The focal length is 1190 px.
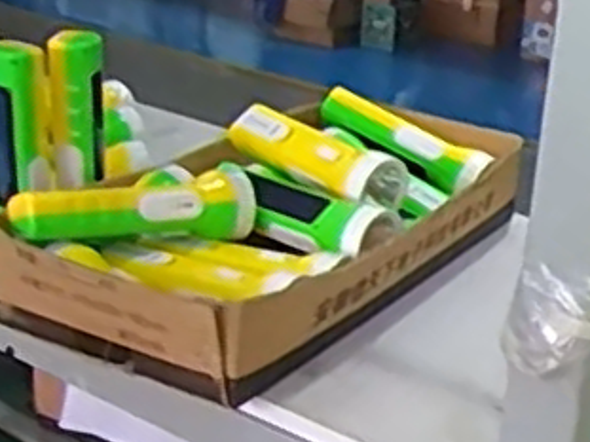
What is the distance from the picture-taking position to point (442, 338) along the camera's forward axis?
0.884 meters

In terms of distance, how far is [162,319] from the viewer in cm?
72.0

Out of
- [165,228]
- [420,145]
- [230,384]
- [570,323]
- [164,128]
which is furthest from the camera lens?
[164,128]

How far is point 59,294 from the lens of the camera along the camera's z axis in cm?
77.5

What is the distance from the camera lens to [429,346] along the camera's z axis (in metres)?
0.875

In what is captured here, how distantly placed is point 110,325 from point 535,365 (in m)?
0.313

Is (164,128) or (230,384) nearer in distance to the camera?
(230,384)

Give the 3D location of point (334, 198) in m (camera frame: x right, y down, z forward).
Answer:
(0.030, -0.017, 0.899)

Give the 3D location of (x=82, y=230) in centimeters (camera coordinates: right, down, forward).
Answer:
(-14.7, 0.7, 84.0)

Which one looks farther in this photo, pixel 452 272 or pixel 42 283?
pixel 452 272

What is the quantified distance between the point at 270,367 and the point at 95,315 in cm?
11.5

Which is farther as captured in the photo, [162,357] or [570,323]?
[162,357]

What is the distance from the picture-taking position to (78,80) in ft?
3.036

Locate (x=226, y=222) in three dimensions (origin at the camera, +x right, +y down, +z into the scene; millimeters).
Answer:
(-51, 2, 898)

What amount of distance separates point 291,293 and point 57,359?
0.183 m

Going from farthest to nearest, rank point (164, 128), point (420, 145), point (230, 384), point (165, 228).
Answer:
point (164, 128) > point (420, 145) > point (165, 228) > point (230, 384)

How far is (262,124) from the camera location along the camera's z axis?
101.0 centimetres

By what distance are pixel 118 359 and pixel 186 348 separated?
0.257ft

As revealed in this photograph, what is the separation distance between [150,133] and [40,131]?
0.967 ft

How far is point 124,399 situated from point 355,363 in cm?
16.3

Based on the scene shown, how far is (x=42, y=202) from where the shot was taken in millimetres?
814

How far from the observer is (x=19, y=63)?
0.873 m

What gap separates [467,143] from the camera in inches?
42.66
